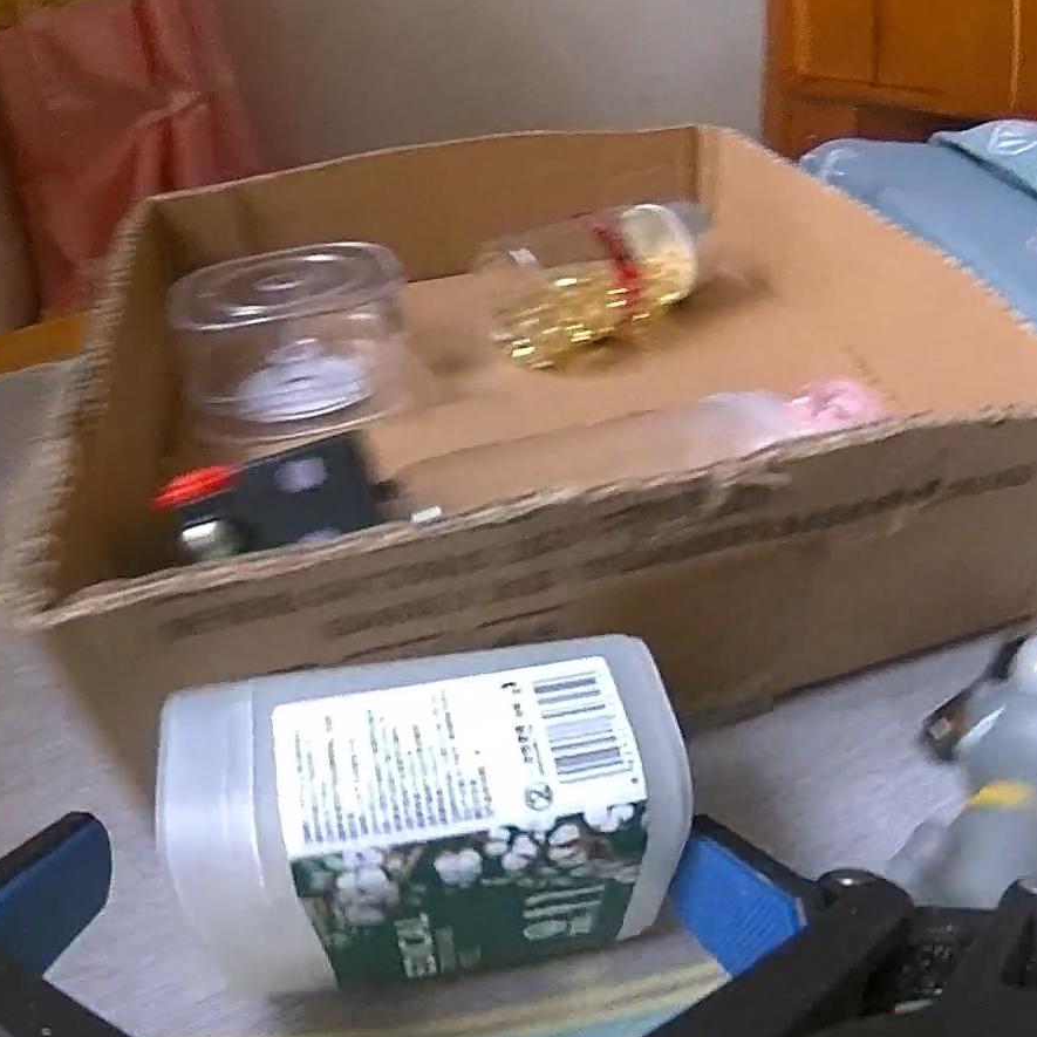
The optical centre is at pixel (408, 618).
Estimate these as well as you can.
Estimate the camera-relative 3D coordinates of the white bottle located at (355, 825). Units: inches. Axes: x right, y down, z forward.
[-0.2, 1.1, 4.6]
